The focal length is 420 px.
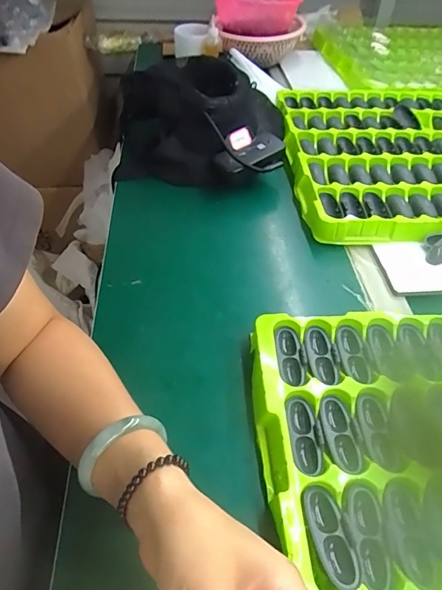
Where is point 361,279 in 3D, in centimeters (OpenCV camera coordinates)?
(16.2, -1.7, 48.6)

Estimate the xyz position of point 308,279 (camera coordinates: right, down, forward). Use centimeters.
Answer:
(10.5, -1.9, 50.6)

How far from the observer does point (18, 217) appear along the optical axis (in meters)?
0.298

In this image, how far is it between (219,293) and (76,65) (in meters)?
0.928

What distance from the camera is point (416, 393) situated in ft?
1.201

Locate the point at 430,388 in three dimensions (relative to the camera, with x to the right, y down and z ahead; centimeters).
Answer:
(18.4, 8.2, 37.1)

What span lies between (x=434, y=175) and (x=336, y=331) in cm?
33.3

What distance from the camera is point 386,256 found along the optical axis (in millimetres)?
516

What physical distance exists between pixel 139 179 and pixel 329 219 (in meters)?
0.291

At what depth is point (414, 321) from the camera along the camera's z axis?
421 mm

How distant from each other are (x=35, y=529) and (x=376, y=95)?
82.5 cm

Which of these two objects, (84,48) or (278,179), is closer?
(278,179)

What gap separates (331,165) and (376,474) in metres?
0.441

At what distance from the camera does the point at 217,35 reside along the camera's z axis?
87.8 cm

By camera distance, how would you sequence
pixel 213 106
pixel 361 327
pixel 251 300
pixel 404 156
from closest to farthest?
pixel 361 327 < pixel 251 300 < pixel 213 106 < pixel 404 156

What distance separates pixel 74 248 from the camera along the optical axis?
1.064m

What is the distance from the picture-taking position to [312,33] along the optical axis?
3.572 feet

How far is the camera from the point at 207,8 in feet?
3.088

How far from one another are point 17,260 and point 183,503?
0.657 ft

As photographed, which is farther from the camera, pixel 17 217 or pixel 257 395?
pixel 257 395

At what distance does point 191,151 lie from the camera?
23.52 inches

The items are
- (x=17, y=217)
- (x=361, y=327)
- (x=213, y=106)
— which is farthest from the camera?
(x=213, y=106)

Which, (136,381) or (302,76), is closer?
(136,381)
